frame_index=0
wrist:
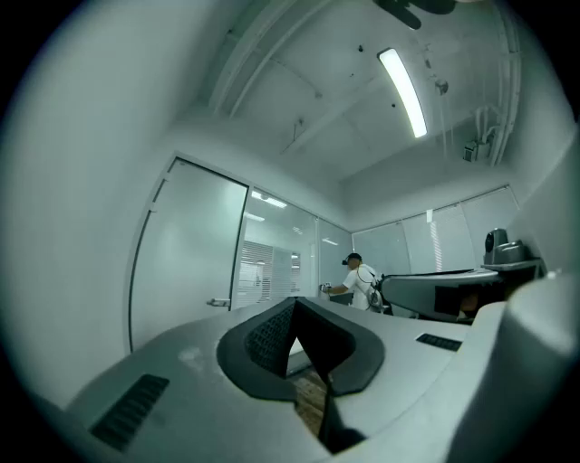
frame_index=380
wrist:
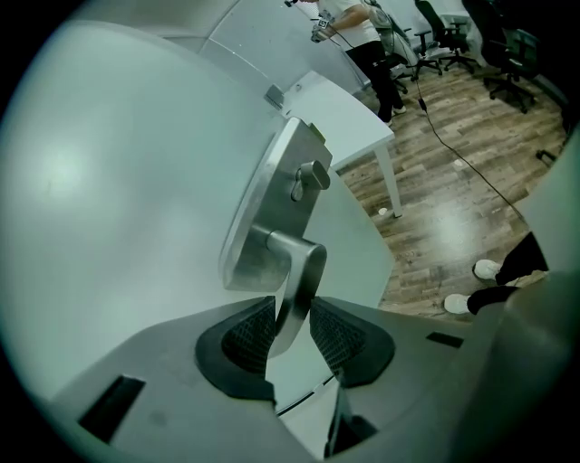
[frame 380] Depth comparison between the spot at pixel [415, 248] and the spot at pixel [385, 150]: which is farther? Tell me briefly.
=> Looks like the spot at pixel [415, 248].
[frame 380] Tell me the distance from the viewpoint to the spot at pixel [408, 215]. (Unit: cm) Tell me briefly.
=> Estimated at 81 cm.
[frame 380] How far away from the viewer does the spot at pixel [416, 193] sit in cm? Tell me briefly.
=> 79 cm from the camera.
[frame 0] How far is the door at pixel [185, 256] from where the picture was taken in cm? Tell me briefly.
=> 100 cm, roughly.
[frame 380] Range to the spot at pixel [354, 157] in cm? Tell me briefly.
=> The spot at pixel [354, 157] sits about 41 cm away.
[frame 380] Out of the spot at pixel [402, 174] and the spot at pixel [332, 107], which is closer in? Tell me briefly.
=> It looks like the spot at pixel [332, 107] is nearer.
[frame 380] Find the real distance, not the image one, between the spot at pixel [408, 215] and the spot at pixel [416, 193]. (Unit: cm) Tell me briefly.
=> It's about 19 cm.
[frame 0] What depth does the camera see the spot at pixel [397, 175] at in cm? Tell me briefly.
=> The depth is 235 cm.
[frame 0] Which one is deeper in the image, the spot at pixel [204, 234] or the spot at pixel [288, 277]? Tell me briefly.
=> My answer is the spot at pixel [288, 277].
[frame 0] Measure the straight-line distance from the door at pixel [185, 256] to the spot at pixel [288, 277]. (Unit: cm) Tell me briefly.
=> Looks like 115 cm.
